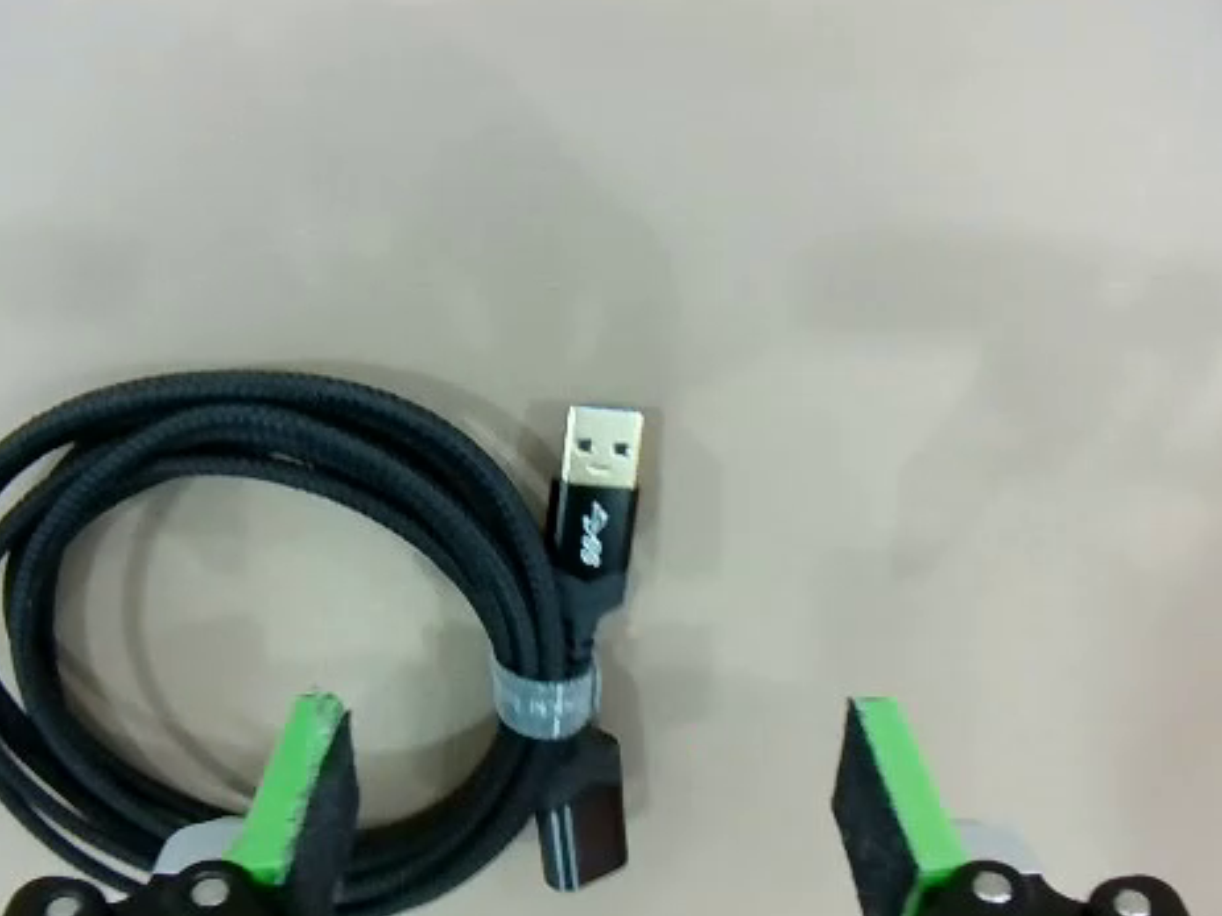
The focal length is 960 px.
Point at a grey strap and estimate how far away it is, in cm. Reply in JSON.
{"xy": [539, 708], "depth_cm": 15.7}
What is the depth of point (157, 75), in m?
0.142
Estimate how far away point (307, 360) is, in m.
0.159
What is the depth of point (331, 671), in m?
0.180
